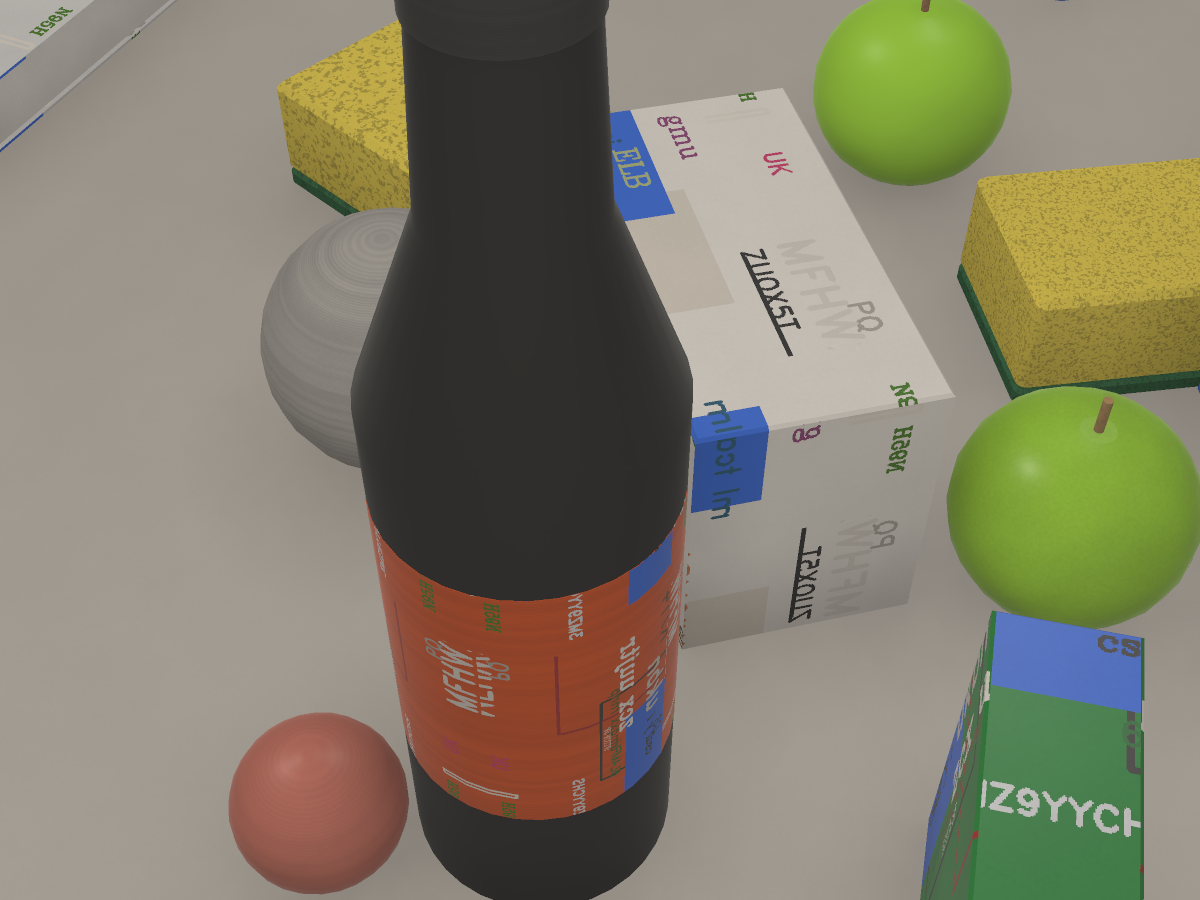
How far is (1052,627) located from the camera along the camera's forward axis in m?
0.31

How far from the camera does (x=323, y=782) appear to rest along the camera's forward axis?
335 mm

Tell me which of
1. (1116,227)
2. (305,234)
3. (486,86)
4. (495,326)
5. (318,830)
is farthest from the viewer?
(305,234)

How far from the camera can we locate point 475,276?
237 mm

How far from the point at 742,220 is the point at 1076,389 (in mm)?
94

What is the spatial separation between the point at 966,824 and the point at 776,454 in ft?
0.32

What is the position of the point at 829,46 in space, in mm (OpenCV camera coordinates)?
(75, -132, 514)

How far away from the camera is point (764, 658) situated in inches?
15.89

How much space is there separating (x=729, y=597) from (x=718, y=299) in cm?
7.5

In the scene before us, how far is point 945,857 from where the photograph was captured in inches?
12.53

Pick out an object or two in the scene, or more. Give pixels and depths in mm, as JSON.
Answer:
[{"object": "box", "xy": [781, 369], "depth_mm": 362}]

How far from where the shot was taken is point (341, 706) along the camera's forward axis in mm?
394

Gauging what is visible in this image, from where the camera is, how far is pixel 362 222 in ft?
1.35

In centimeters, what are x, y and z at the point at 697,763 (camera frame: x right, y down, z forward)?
(2.4, 7.6, 38.3)

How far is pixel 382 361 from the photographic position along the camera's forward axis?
25.7 centimetres

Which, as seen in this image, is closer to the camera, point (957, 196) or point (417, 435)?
point (417, 435)

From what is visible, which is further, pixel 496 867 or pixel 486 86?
pixel 496 867

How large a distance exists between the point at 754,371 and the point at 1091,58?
29.8cm
